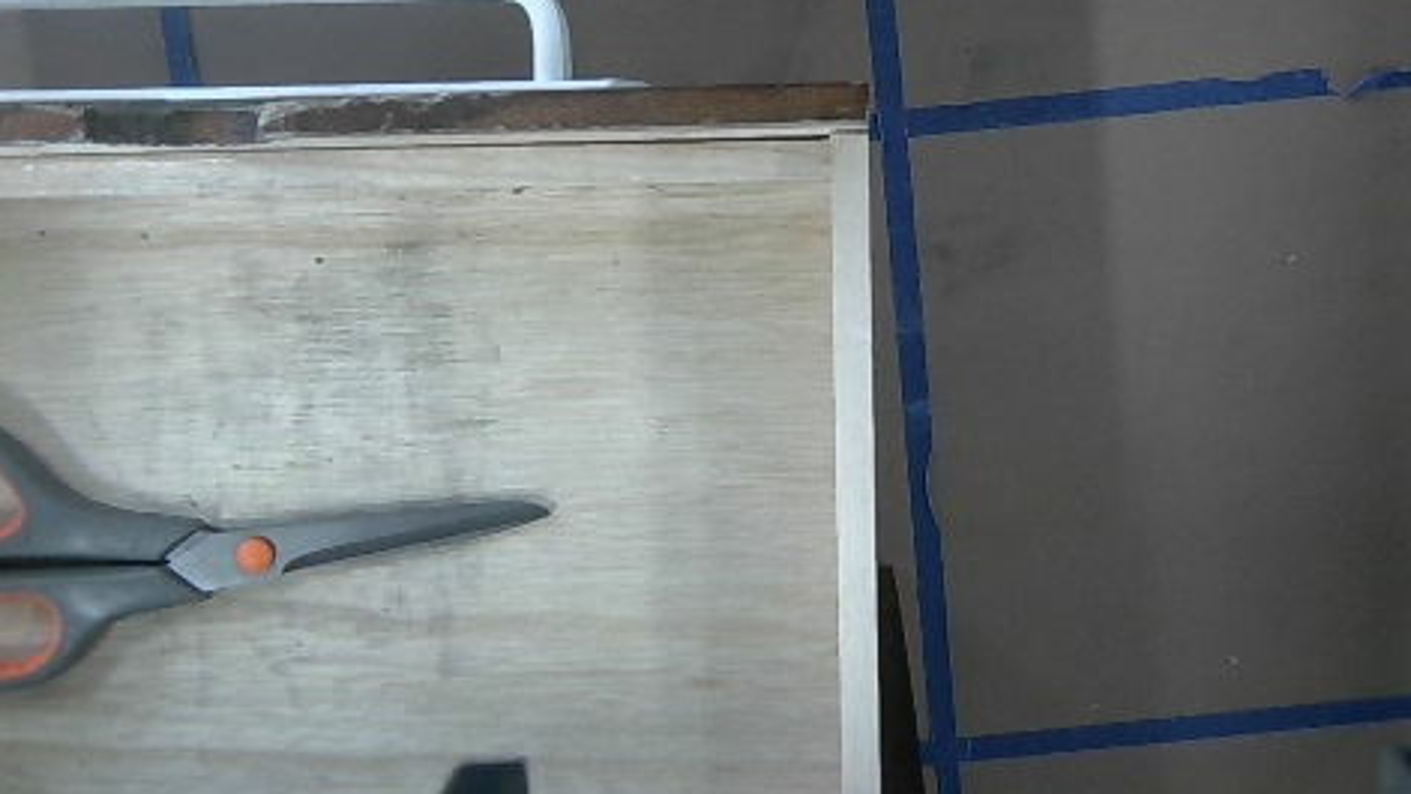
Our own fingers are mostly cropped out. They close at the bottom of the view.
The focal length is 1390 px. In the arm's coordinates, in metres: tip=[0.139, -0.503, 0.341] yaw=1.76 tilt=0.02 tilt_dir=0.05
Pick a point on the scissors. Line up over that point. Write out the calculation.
Scissors: pixel (40, 564)
Going straight down, the gripper lands at: (880, 330)
Error right in the image ≈ -0.231 m
Error up in the image ≈ -0.041 m
Image right, in the arm's axes = (cos(yaw), sin(yaw)) = (cos(1.76), sin(1.76)) = (-0.188, 0.982)
Image up, in the arm's axes = (-sin(yaw), cos(yaw)) = (-0.982, -0.188)
Move = error right × image right + error up × image up = -0.231 × (-0.188, 0.982) + (-0.041) × (-0.982, -0.188) = (0.084, -0.219) m
New position = tip + move = (0.139, -0.503) + (0.084, -0.219) = (0.223, -0.722) m
Distance to move = √(0.084² + (-0.219)²) = 0.235 m
Lined up before moving (within 0.02 m)? 0.235 ≥ 0.02, so no
